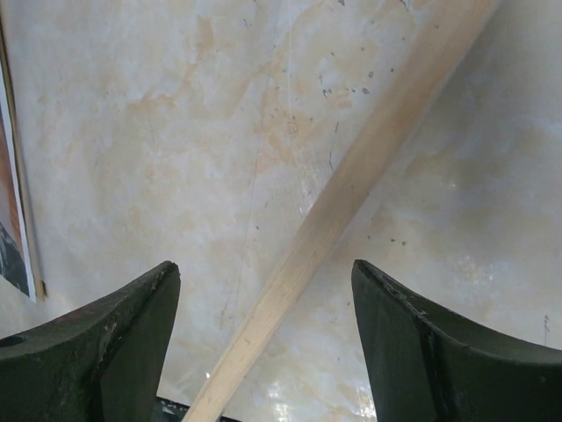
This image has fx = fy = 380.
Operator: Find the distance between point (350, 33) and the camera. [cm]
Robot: 17.7 centimetres.
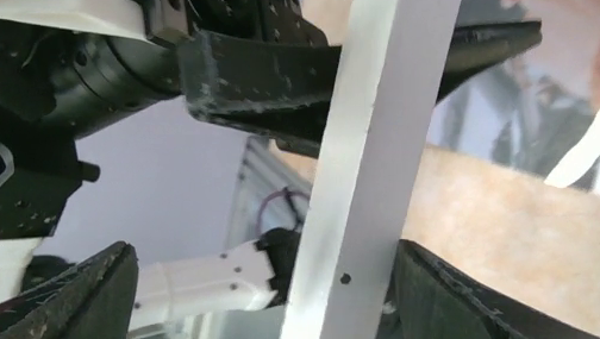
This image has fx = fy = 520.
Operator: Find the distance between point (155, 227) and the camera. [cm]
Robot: 85.7 centimetres.
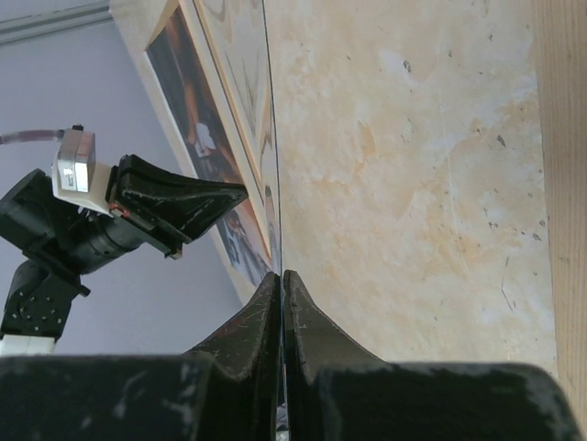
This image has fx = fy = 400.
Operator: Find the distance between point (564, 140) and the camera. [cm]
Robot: 13.5 centimetres.
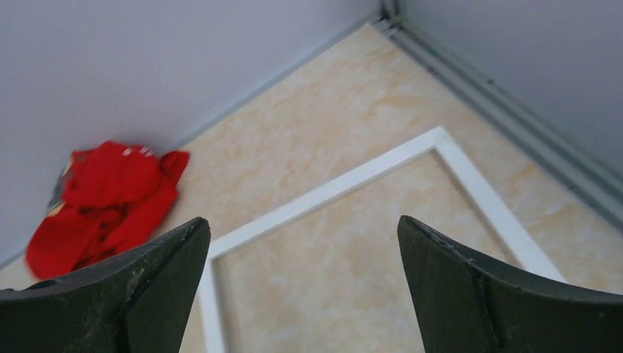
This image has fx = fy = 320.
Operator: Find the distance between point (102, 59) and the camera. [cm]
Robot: 42.6 centimetres.
